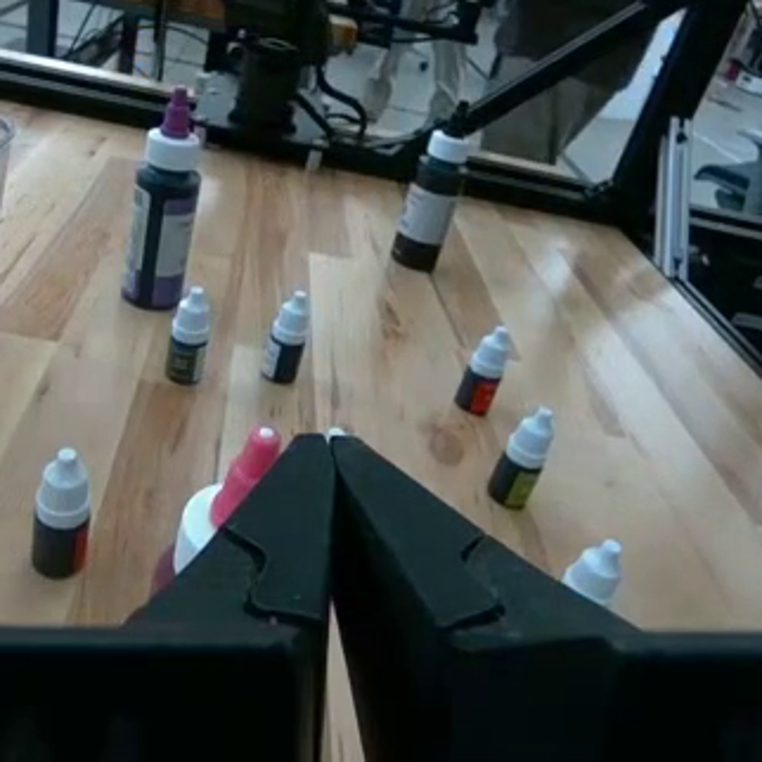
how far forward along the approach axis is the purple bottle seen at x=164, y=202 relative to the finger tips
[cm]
About 30.3 centimeters.
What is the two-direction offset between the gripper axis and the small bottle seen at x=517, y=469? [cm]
Shift 9.8 centimeters to the right and 11.1 centimeters down.
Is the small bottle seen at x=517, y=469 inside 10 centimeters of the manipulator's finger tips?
no
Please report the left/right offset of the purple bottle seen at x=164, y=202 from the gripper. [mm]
Approximately 66 millimeters to the left.
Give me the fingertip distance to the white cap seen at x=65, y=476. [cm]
approx 15.9 centimeters
